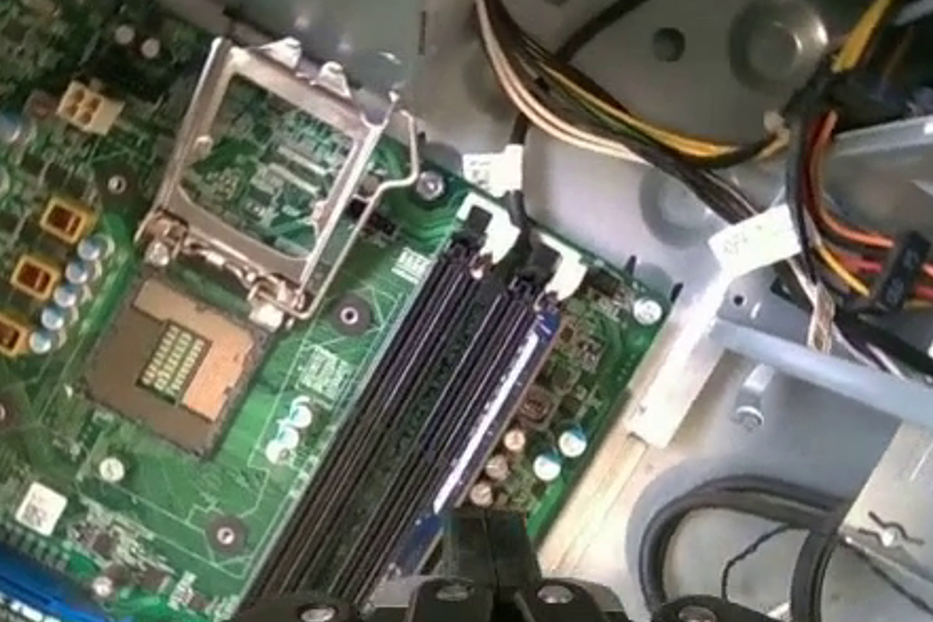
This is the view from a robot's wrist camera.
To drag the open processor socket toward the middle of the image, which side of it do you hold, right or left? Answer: Right.
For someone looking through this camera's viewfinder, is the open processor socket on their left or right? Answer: Left.
